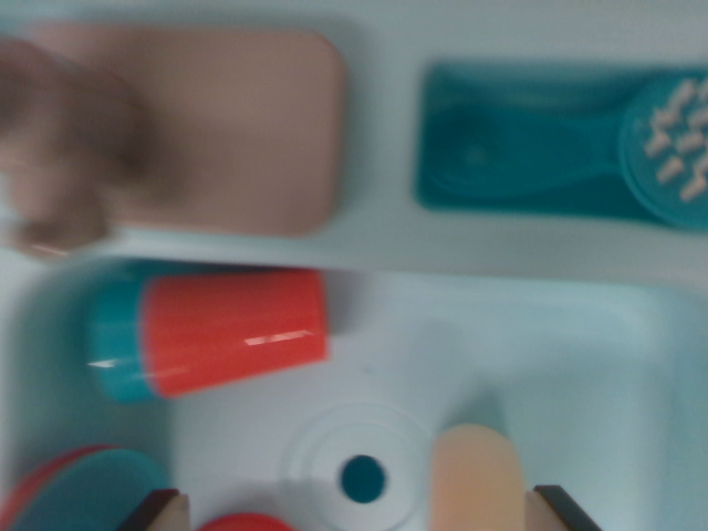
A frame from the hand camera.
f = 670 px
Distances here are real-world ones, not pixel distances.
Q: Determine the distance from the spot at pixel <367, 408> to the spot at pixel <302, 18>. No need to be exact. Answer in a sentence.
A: Going straight from the spot at pixel <367, 408> to the spot at pixel <302, 18> covers 14 centimetres.
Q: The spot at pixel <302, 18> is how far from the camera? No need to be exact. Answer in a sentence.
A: Along the camera's viewing axis, the spot at pixel <302, 18> is 17 centimetres out.
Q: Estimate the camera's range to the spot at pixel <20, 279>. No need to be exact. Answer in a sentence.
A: The photo places the spot at pixel <20, 279> at a depth of 18 centimetres.
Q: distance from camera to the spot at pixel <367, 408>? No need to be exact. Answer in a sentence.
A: From the viewpoint of this photo, the spot at pixel <367, 408> is 24 centimetres away.
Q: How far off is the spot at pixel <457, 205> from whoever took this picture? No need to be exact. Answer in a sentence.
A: Seen from the camera, the spot at pixel <457, 205> lies at a depth of 20 centimetres.
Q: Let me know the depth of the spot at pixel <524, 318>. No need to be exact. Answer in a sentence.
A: The spot at pixel <524, 318> sits 24 centimetres from the camera.
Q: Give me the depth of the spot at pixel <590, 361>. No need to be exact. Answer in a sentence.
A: The camera is separated from the spot at pixel <590, 361> by 24 centimetres.
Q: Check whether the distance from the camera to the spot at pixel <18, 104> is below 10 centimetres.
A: no
